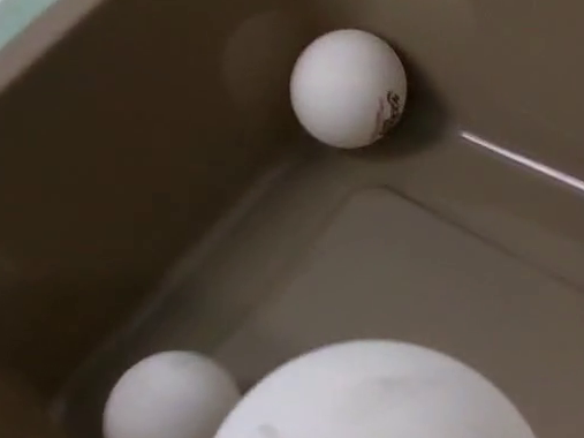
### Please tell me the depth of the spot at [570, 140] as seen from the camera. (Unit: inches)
From the viewpoint of this photo, the spot at [570, 140] is 13.9in away.

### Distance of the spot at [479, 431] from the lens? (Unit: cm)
The spot at [479, 431] sits 10.2cm from the camera.

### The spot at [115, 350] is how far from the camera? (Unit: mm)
The spot at [115, 350] lies at roughly 354mm from the camera.

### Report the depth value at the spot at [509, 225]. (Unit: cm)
The spot at [509, 225] has a depth from the camera of 35.4cm.

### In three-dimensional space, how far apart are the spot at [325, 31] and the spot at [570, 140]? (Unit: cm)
The direct distance between the spot at [325, 31] and the spot at [570, 140] works out to 9.5cm.

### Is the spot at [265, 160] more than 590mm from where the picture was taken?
no

